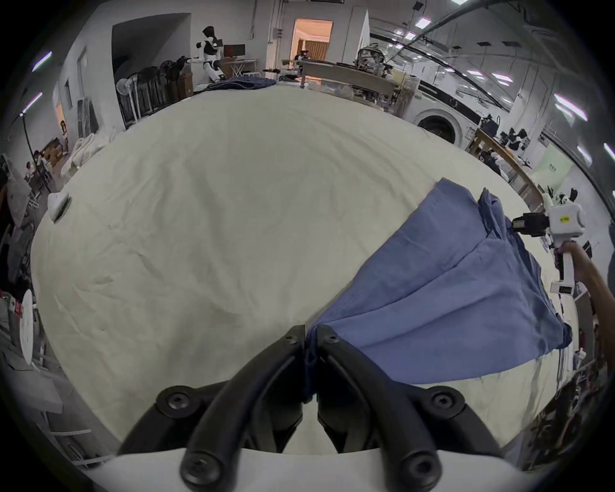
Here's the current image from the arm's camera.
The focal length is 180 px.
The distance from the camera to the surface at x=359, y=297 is 16 cm.
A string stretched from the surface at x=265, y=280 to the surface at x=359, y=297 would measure 9 cm.
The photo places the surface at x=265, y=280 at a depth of 16 cm.
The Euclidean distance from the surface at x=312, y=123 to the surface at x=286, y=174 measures 21 cm.
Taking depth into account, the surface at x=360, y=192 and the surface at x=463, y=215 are 20 cm apart.
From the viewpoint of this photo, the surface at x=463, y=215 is 24 cm away.
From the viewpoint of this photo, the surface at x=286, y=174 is 23 cm away.
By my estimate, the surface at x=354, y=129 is 37 cm from the camera.
